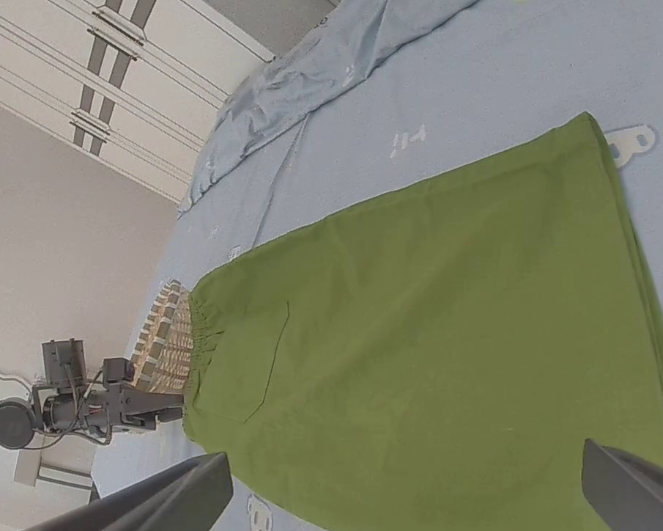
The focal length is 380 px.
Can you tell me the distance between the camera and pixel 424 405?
0.218 metres

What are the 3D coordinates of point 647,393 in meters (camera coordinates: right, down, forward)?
(0.141, 0.059, 0.130)

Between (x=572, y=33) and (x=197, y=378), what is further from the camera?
(x=197, y=378)

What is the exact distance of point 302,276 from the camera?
0.366 metres

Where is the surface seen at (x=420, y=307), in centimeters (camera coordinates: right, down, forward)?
(5.9, 2.9, 25.0)

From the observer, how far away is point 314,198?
0.515m

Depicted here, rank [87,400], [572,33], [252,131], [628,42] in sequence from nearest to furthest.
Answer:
[628,42] → [572,33] → [87,400] → [252,131]

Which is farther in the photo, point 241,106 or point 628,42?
point 241,106

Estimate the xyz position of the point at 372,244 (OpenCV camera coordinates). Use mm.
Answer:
(34, -17, 316)

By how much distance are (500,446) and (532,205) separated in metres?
0.149

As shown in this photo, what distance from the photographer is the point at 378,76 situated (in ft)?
1.773

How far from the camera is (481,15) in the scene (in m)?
0.395

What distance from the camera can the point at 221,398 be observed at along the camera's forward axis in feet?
1.266

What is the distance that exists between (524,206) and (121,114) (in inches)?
83.48

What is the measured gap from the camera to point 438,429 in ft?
0.669

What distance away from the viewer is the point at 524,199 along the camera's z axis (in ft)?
0.744

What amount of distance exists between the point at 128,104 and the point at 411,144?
6.051 ft

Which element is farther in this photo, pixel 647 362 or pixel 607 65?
pixel 607 65

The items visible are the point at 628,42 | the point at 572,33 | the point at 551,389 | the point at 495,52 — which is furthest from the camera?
the point at 495,52

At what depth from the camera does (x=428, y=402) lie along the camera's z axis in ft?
0.715

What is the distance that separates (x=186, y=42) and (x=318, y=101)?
98.0cm

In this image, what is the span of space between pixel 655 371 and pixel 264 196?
2.099 ft

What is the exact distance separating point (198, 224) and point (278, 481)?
880 millimetres
